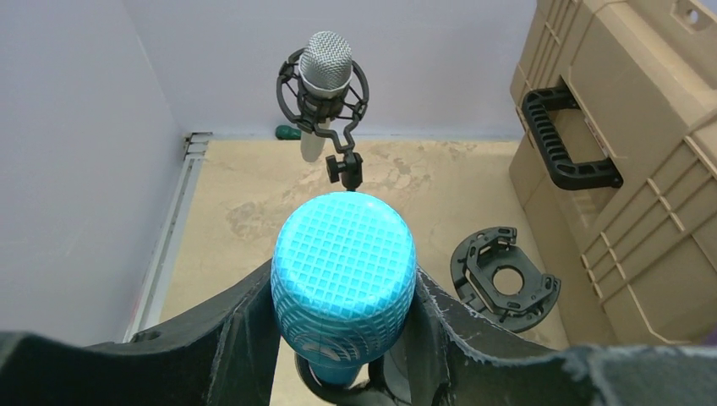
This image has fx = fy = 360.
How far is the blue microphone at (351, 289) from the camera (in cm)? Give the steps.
True size ≈ 3.8 cm
Edges: (270, 275), (411, 300)
Apparent size = √((411 - 270)² + (300 - 275)²) = 143 px
Distance from the camera = focal length × true size / apparent size = 360 × 3.8 / 143 = 9.6 cm
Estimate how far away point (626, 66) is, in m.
0.321
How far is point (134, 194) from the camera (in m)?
0.591
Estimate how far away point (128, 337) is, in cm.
53.9
